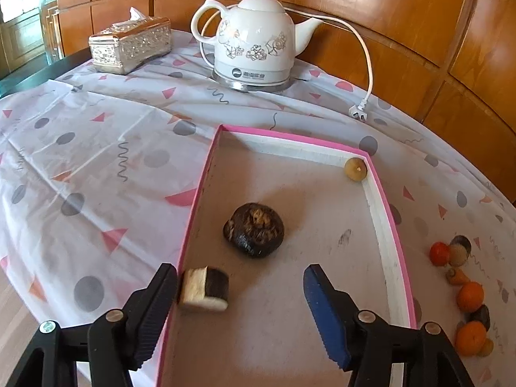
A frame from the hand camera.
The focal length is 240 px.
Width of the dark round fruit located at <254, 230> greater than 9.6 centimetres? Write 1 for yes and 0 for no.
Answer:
0
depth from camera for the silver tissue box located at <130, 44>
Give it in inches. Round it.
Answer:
Depth: 15 inches.
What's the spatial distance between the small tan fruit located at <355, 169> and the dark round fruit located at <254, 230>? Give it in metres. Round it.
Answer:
The distance is about 0.16 metres.
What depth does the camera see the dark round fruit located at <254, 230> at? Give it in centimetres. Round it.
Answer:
19 centimetres.
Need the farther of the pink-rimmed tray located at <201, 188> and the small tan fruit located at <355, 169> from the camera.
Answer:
That would be the small tan fruit.
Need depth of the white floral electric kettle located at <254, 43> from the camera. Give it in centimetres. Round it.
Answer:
Close to 32 centimetres.
